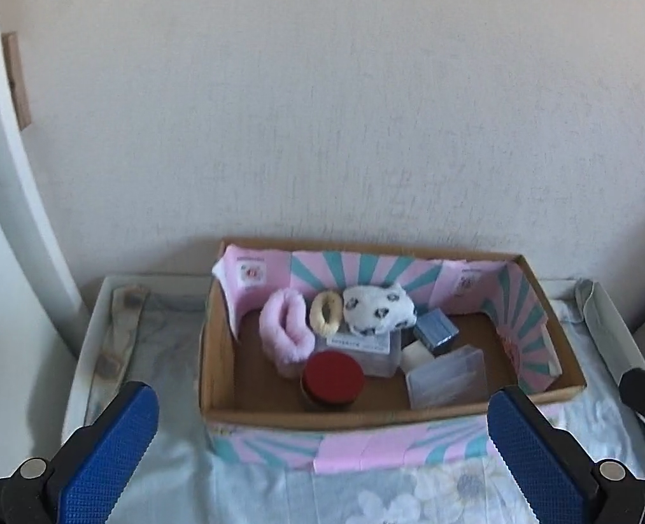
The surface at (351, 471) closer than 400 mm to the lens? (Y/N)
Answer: Y
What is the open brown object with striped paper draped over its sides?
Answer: A cardboard box
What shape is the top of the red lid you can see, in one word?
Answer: Round
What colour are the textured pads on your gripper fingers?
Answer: The pads on my gripper fingers are blue.
